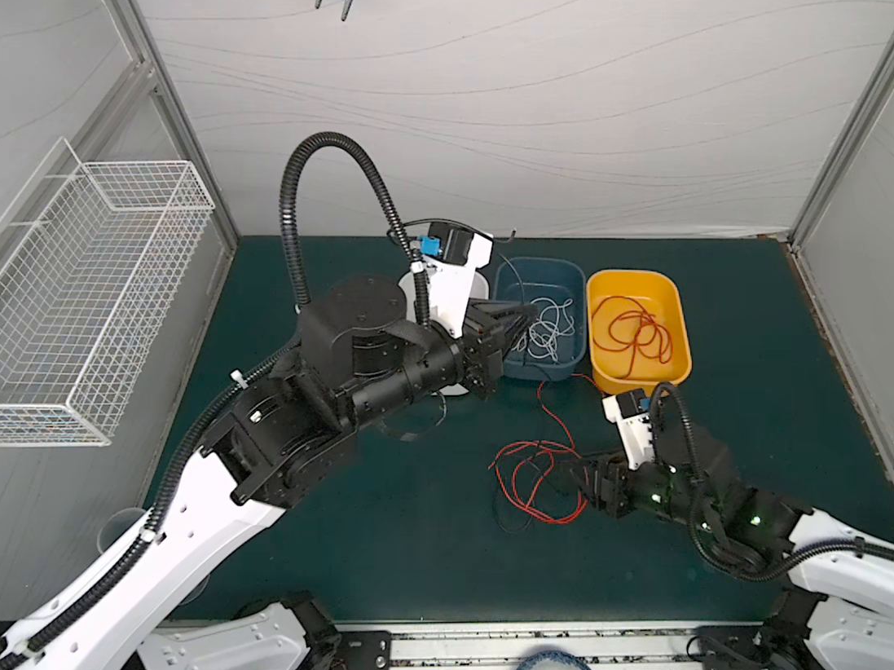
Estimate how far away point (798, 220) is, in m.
1.243
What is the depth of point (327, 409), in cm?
43.8
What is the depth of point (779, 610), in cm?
68.0
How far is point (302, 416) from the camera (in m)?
0.427
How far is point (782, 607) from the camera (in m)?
0.681
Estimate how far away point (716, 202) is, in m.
1.195
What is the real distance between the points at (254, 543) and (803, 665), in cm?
59.6
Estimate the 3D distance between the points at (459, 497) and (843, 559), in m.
0.510
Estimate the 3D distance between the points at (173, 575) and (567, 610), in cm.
55.2
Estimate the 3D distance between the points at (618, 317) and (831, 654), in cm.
59.6
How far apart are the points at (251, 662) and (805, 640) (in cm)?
56.6
